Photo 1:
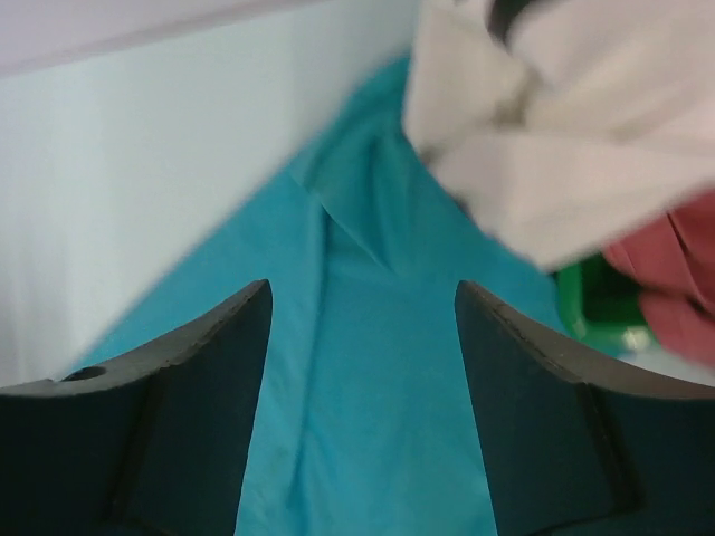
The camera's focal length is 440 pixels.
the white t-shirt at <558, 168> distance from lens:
241 mm
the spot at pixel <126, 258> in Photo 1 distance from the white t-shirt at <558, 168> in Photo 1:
429 mm
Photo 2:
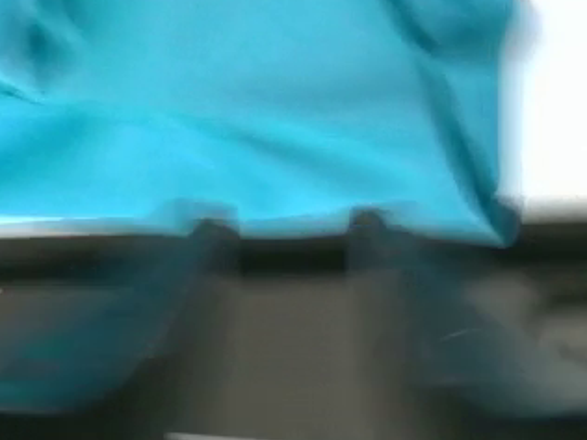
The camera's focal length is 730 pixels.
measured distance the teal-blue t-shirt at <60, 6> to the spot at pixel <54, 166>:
57 mm
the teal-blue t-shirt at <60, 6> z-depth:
241 mm
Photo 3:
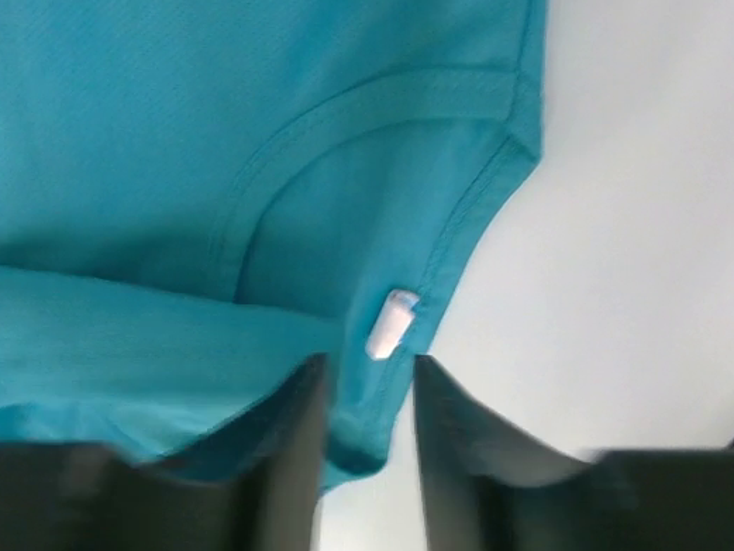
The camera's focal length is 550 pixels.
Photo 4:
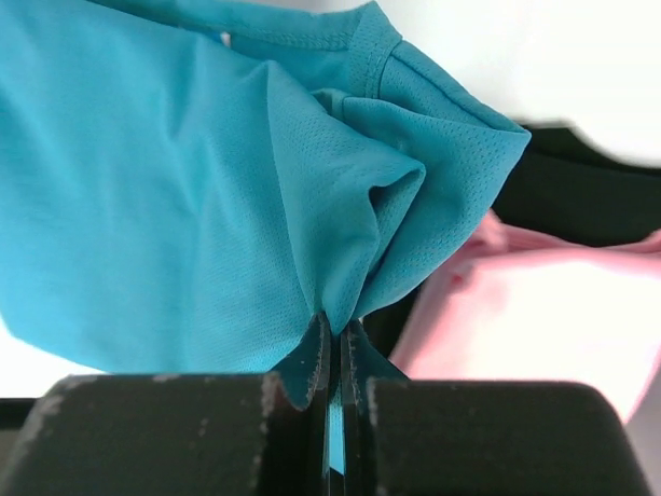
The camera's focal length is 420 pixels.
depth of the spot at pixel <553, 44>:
242 mm
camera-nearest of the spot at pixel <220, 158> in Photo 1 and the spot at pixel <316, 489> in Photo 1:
The spot at pixel <316, 489> in Photo 1
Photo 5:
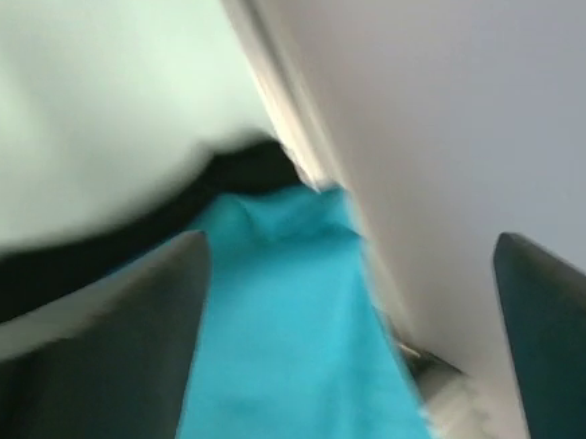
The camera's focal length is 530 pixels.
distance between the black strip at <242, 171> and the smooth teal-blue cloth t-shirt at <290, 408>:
153 mm
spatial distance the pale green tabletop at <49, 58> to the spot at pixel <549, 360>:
294 mm
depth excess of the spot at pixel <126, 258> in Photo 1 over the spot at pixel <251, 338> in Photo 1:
348 mm
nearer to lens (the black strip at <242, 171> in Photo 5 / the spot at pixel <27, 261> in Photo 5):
The spot at pixel <27, 261> in Photo 5
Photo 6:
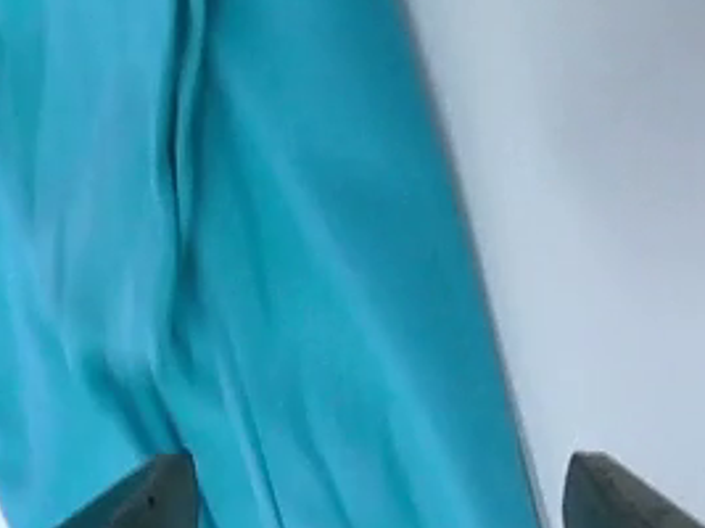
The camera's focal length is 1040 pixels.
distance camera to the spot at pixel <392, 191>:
258 mm
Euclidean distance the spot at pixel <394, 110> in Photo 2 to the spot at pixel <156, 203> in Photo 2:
92 mm
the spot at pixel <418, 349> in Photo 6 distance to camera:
262 mm
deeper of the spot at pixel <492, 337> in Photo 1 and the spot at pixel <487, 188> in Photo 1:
The spot at pixel <487, 188> in Photo 1
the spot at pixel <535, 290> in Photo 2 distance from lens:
261 mm
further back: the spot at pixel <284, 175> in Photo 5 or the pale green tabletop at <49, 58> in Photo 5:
The spot at pixel <284, 175> in Photo 5
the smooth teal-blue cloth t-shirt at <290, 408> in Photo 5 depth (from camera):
325 mm
